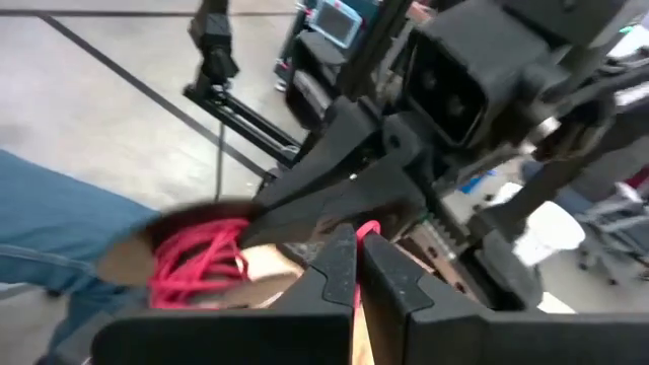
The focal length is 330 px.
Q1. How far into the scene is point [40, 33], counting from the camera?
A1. The depth is 1.725 m.

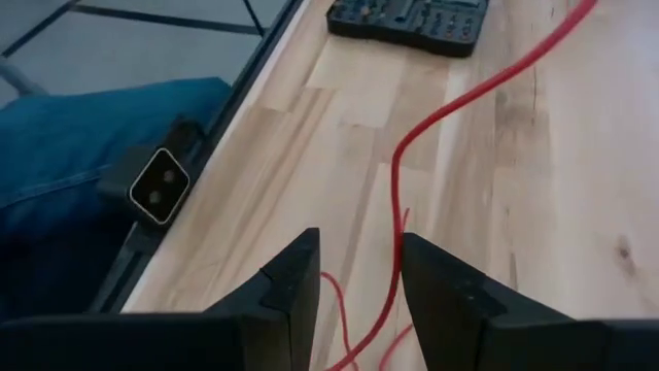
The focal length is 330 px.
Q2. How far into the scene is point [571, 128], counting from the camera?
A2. The depth is 0.275 m.

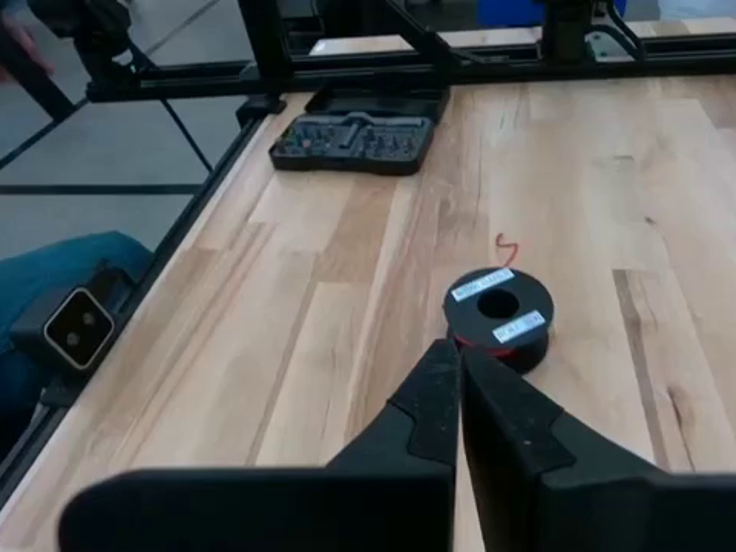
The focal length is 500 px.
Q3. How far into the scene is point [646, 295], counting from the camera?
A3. The depth is 0.327 m.

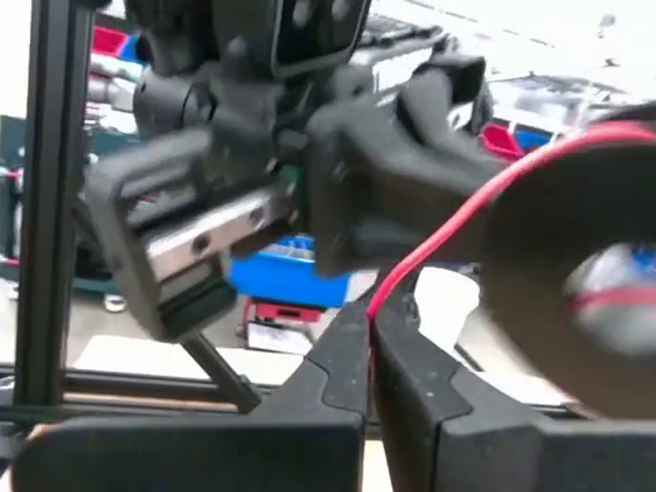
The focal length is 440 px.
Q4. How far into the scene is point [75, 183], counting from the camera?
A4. The depth is 0.383 m.

